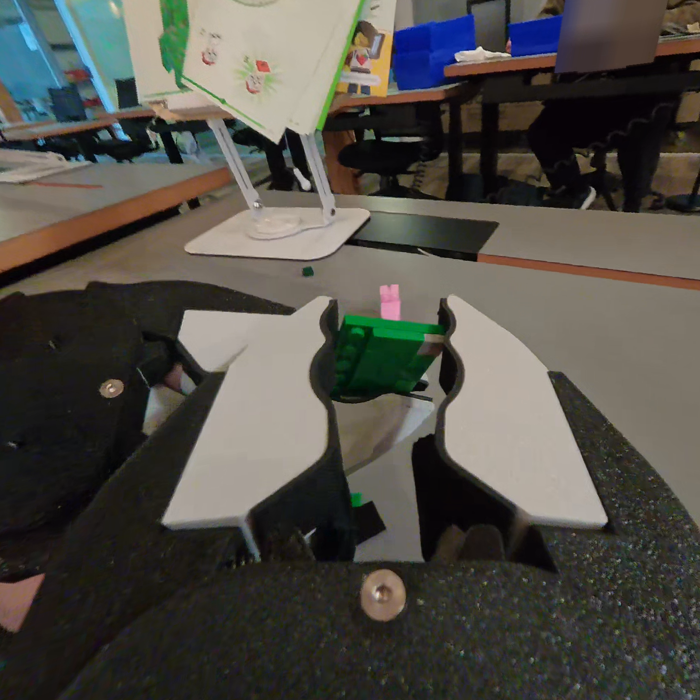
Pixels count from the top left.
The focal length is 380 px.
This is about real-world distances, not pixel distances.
How far is the spot at pixel 213,386 to the spot at pixel 538,219?

474 millimeters

Depth to the spot at pixel 538,219, please.

Maybe 446 millimeters.

Which has the lower depth value, the spot at pixel 213,386 or the spot at pixel 420,158?

Pretty sure it's the spot at pixel 213,386.

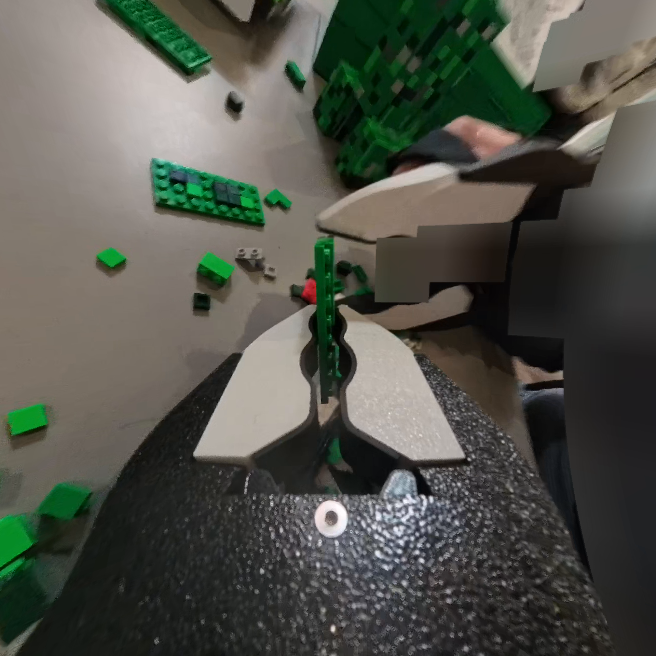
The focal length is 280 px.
How far is the spot at pixel 240,281 to the spot at pixel 370,17?

318 millimeters

Depth to the spot at pixel 154,20, please.

Maybe 197 millimeters.

Which has the lower depth value, the spot at pixel 179,108 or the spot at pixel 460,173?

Pretty sure it's the spot at pixel 460,173.

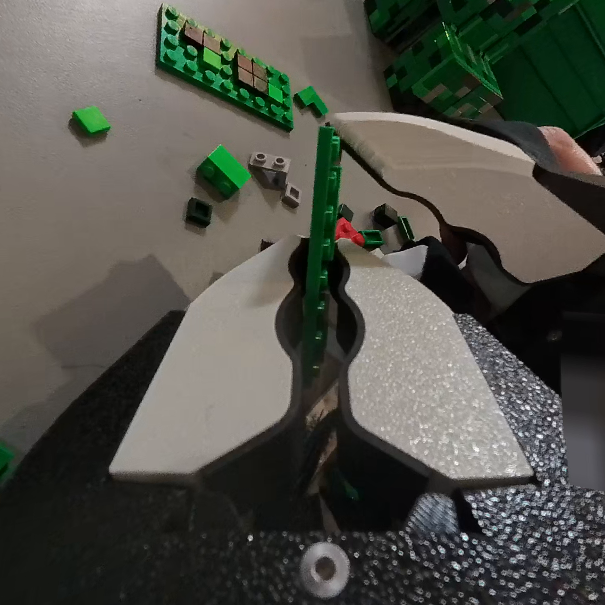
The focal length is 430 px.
How far is the spot at pixel 156,103 to the spot at pixel 458,366?

138 millimeters

Depth to the spot at pixel 67,311, please.

Maybe 116 millimeters.

Which has the lower depth value, the spot at pixel 409,103 or the spot at pixel 458,366?

Pretty sure it's the spot at pixel 458,366.

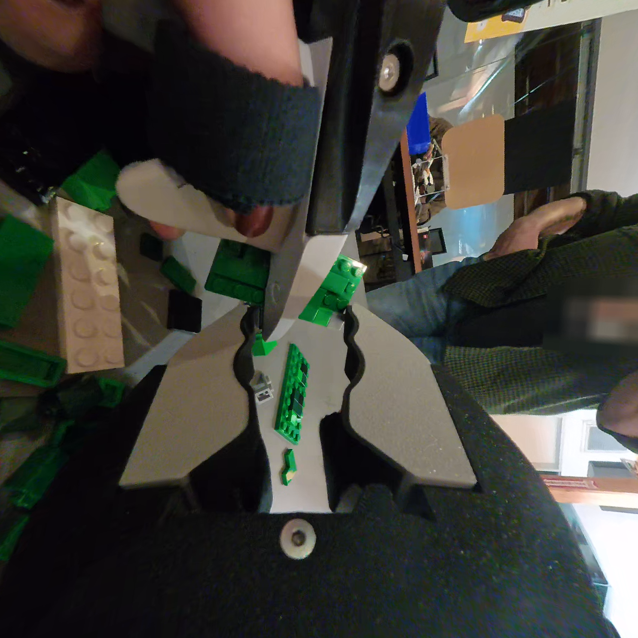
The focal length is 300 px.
How far is the spot at pixel 560,487 to the spot at pixel 395,299?

3381 millimeters

Depth to the spot at pixel 575,450, please.

Maybe 4150 millimeters.

Which has the lower depth value, the spot at pixel 289,98 or the spot at pixel 506,157?

Pretty sure it's the spot at pixel 289,98.

